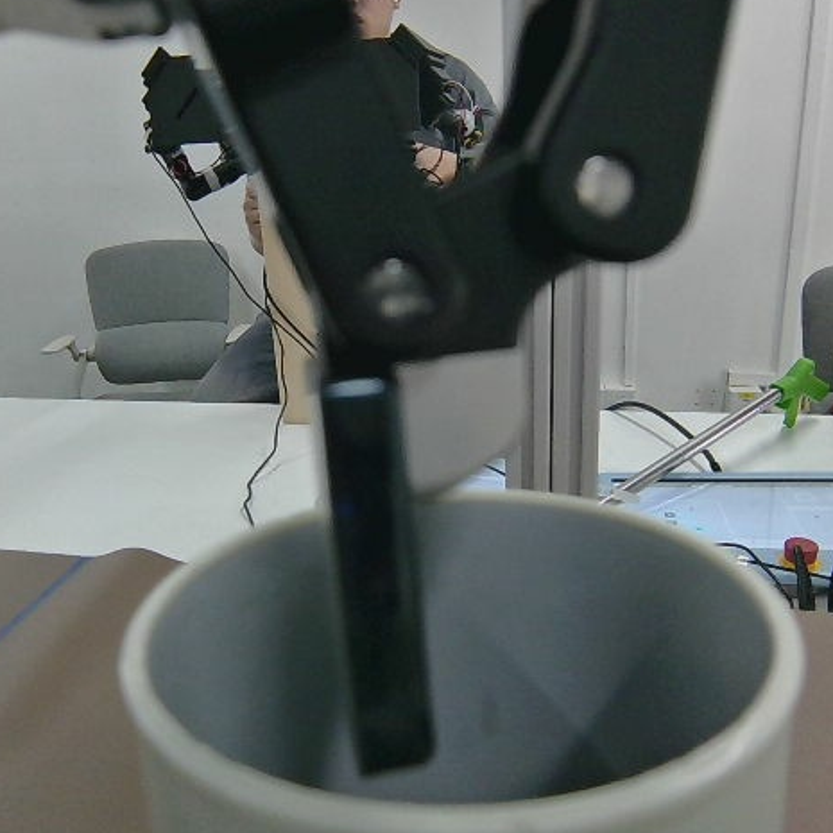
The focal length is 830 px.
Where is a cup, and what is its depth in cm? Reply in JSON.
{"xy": [618, 669], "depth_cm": 13.5}
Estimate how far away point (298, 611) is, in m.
0.135
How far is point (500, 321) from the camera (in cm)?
9.8
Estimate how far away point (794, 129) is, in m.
2.154
